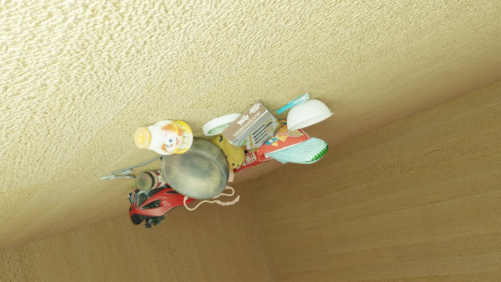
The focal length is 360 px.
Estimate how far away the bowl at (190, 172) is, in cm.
85.9
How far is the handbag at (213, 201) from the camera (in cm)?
122.3
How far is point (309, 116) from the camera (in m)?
0.875
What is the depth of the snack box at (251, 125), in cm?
80.9
